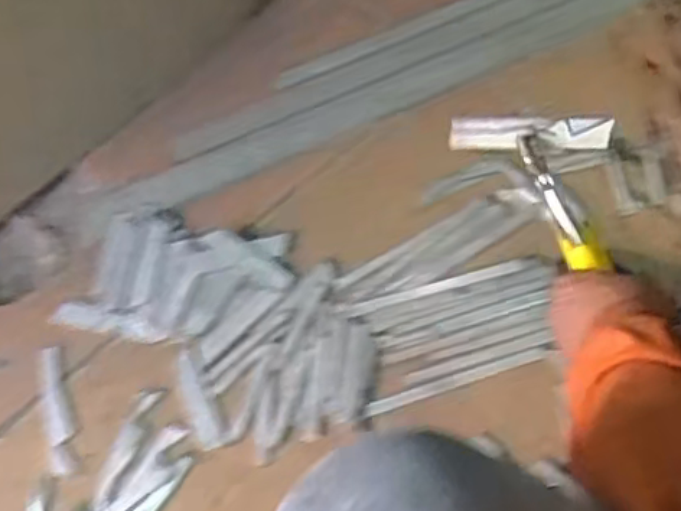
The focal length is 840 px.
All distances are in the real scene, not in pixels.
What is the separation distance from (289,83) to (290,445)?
42.6 centimetres

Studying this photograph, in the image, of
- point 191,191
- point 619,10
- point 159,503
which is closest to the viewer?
point 159,503

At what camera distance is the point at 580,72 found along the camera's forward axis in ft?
3.175

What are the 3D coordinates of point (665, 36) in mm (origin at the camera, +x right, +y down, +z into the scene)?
(369, -248, 969)

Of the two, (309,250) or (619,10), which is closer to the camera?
(309,250)

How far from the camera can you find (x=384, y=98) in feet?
3.166

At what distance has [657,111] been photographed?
95.0 cm

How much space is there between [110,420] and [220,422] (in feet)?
0.335

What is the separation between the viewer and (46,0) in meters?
0.927

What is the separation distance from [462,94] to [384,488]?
74.0cm

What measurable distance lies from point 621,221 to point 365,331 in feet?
0.969

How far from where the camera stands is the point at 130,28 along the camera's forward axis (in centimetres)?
99.2

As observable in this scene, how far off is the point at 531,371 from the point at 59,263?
48.5 cm

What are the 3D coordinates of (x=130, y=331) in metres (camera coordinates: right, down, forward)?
(-0.205, 0.074, 0.812)

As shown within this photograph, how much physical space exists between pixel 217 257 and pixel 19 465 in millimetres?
267

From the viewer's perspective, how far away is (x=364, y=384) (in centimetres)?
79.0

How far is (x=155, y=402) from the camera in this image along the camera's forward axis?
2.539ft

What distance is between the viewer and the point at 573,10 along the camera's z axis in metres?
1.011

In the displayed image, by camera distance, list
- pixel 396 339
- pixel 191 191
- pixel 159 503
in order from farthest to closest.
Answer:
pixel 191 191 → pixel 396 339 → pixel 159 503

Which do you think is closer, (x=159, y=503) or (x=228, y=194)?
(x=159, y=503)

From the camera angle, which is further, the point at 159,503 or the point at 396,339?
the point at 396,339

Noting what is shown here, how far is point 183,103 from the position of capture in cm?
97.3

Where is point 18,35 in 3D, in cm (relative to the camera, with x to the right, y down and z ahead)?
(-35.8, -24.4, 91.9)
